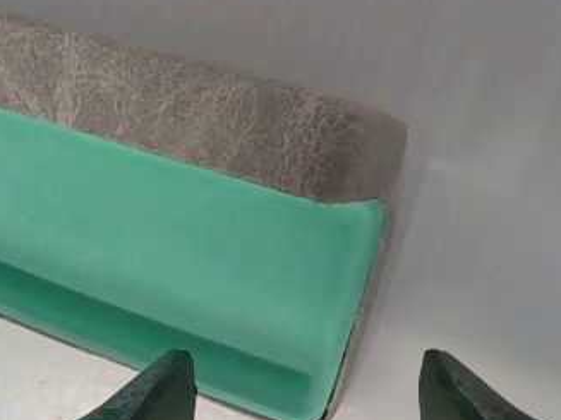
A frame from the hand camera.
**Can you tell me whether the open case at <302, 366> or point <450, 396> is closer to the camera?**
point <450, 396>

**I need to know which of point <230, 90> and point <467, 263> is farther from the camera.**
point <467, 263>

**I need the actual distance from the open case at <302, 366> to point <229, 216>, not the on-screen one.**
1.8 inches

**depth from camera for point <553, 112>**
7.3 inches

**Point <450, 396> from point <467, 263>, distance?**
3.2 inches

